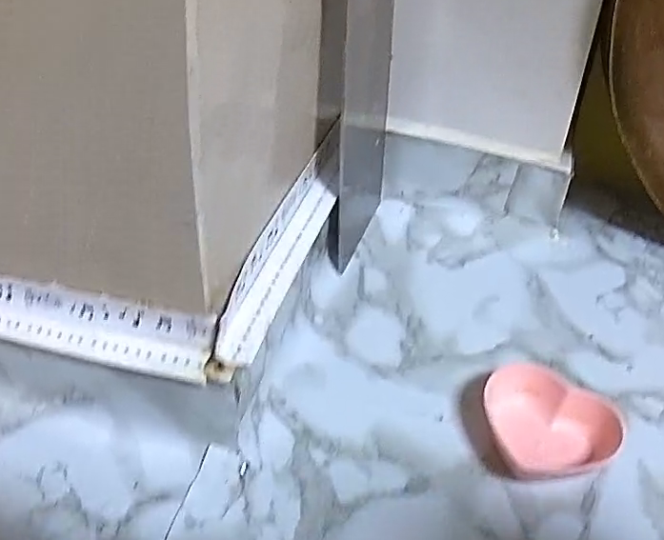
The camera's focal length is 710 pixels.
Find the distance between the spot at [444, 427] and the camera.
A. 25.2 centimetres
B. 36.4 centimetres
B
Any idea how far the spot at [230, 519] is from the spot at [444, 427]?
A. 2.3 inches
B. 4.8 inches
B
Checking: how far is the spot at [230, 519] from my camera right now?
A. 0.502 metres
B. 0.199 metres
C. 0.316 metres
C
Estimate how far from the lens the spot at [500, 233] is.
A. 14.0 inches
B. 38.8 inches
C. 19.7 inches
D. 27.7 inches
C
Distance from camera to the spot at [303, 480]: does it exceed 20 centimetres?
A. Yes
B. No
A
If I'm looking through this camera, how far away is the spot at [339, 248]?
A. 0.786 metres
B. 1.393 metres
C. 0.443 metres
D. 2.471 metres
C
